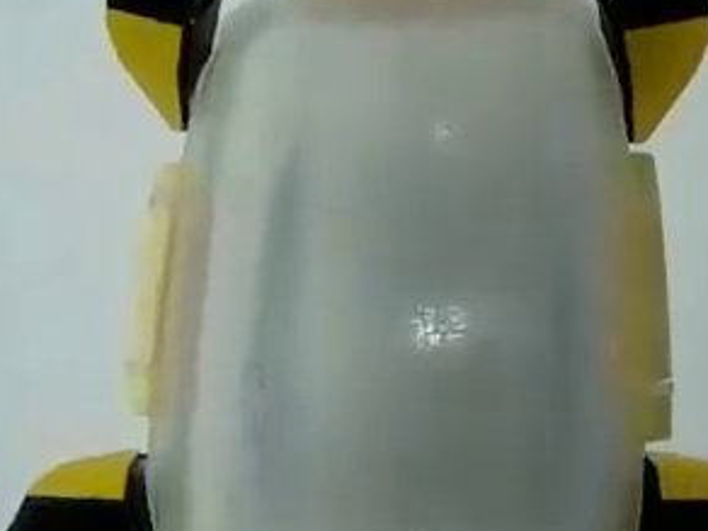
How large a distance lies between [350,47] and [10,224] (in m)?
0.215

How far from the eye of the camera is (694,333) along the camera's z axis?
153 millimetres

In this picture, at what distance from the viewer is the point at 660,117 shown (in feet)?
0.327

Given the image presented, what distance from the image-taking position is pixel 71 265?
0.711 ft

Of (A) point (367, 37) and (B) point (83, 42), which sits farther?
(B) point (83, 42)

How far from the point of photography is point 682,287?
6.22 inches

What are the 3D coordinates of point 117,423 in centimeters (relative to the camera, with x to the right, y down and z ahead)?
(-10.1, 6.7, 19.3)

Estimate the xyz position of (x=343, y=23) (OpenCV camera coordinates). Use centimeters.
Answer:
(-0.5, -7.2, 14.1)

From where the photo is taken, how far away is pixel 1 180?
0.245m

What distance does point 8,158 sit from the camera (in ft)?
0.814

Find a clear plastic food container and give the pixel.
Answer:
(406, 340)

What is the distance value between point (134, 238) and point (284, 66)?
0.371 feet

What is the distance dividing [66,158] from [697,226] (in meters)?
0.292

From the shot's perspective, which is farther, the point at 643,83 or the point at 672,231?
the point at 672,231

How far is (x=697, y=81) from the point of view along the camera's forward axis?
0.571 ft

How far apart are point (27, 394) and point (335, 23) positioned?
21.6 centimetres

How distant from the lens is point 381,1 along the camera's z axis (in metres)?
0.139

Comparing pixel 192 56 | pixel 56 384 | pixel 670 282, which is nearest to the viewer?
pixel 192 56
